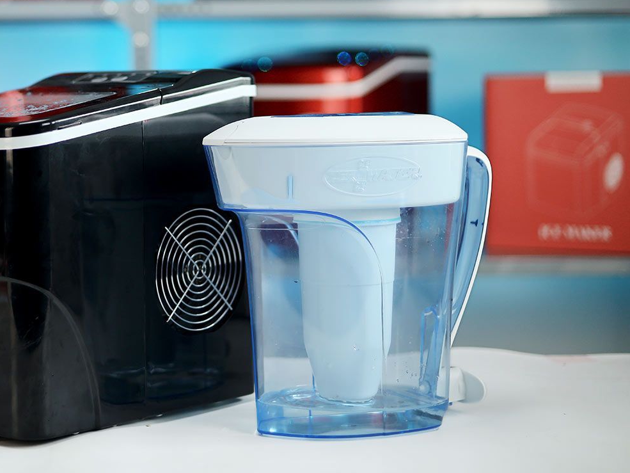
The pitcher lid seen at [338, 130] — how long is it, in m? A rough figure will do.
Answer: roughly 0.2 m
